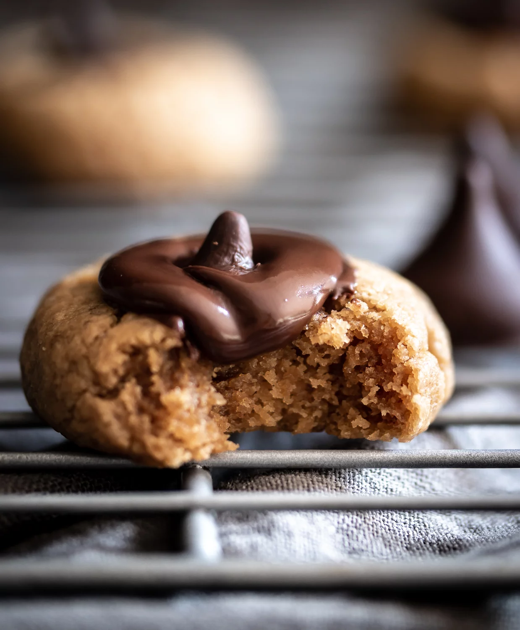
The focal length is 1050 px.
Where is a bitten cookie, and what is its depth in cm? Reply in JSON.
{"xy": [206, 380], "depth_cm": 12.0}
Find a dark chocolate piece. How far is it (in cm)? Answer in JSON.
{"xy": [230, 285], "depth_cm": 11.7}
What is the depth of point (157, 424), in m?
0.116
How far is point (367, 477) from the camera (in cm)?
12.2
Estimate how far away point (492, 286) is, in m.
0.156
